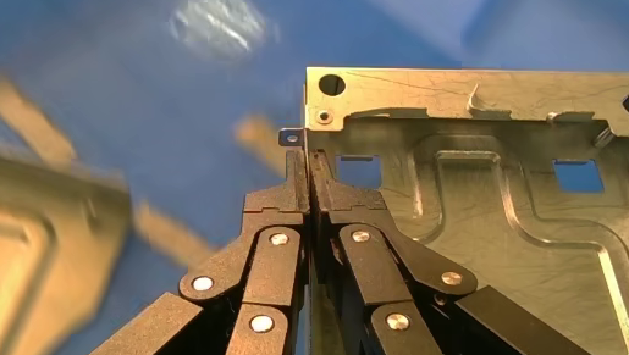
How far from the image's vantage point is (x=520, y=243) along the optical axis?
0.17 m

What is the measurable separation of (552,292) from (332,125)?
82 millimetres

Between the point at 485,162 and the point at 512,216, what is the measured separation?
1.9 centimetres

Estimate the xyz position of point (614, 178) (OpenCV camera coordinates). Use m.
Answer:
(0.097, 0.000, 0.179)

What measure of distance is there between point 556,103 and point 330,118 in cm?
7.4

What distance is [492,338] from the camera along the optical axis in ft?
0.30

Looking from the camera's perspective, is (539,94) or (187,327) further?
(539,94)

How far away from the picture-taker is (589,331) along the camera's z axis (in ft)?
0.52

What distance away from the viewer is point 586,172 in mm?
182

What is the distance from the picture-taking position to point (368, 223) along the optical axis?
0.12 metres

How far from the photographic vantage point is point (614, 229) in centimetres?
17.0

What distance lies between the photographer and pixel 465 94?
176 millimetres

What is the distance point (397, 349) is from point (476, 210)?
9.6cm

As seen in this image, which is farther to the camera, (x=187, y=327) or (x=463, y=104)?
(x=463, y=104)

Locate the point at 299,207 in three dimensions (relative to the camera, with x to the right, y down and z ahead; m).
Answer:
(-0.004, 0.007, 0.132)

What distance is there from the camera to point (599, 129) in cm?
17.8

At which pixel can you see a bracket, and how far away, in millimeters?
(539, 232), 169 millimeters

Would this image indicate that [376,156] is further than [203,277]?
Yes
